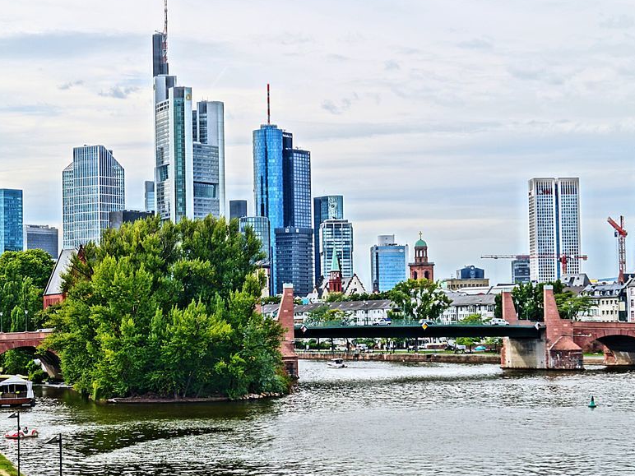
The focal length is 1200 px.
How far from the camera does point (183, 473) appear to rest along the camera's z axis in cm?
6762

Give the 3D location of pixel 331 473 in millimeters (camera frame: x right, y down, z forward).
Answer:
(809, 13247, 67283)

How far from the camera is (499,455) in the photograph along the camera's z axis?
246 ft

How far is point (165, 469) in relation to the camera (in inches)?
2728

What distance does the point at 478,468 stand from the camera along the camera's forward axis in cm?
6914

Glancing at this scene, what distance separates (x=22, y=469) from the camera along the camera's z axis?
69.1m

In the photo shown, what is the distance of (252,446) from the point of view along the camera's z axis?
3125 inches

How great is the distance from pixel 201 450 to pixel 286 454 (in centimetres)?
583

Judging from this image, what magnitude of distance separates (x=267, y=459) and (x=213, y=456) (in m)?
3.73

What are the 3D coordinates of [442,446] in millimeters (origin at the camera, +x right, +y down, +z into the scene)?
(8297, 13820, 79374)

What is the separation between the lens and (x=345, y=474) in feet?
220

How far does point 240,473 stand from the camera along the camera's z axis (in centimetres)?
6732

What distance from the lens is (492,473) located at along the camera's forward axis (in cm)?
6683

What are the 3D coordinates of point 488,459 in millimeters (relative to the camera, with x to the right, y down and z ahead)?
(10444, 13475, 73076)
